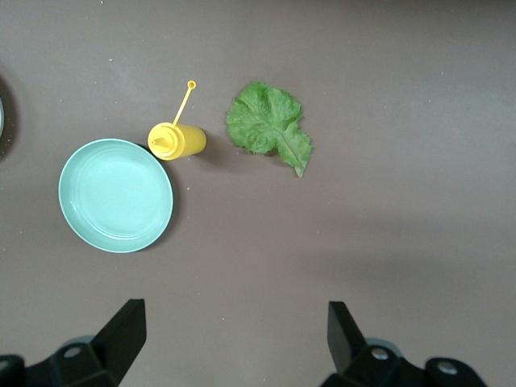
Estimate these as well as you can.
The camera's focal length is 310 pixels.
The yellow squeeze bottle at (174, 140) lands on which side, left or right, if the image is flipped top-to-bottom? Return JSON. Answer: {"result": "left"}
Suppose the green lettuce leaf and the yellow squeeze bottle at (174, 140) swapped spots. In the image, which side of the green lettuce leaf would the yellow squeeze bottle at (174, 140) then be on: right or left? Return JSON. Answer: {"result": "right"}
